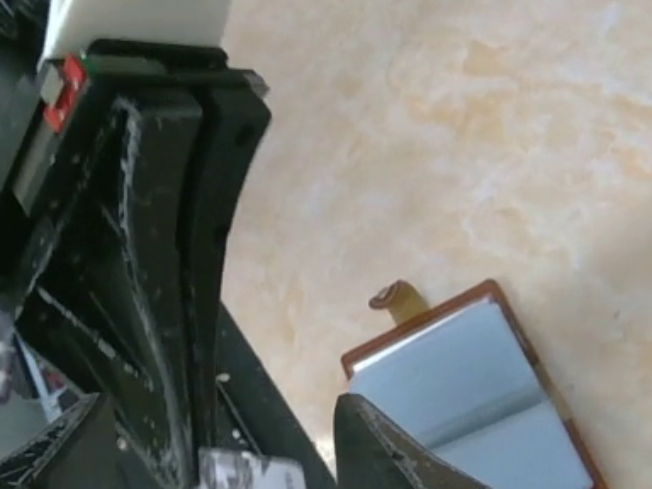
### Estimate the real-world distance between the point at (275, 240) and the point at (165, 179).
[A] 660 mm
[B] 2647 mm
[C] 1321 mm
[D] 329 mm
D

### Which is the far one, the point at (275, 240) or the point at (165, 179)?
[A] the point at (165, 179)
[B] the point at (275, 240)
B

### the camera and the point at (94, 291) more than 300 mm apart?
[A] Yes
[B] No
B

